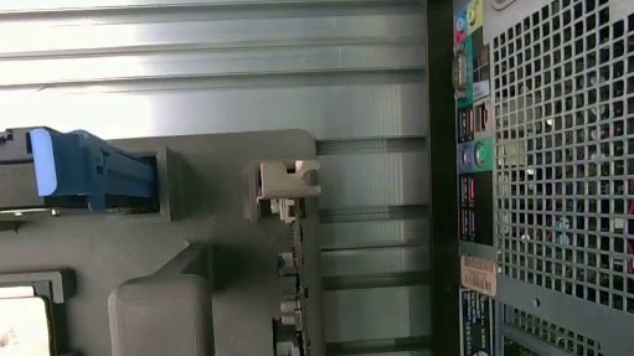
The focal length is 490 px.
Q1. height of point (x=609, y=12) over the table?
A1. 13.2 cm.

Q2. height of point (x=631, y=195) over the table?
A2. 14.1 cm.

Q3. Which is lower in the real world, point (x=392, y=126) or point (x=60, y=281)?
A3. Point (x=392, y=126).

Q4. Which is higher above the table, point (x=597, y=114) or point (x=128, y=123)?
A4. Point (x=597, y=114).

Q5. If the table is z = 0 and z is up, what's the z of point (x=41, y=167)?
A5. 16.6 cm.

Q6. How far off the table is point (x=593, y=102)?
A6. 12.1 cm.

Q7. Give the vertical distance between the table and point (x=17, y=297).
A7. 2.4 cm.

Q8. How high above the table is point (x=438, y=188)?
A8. 1.8 cm.

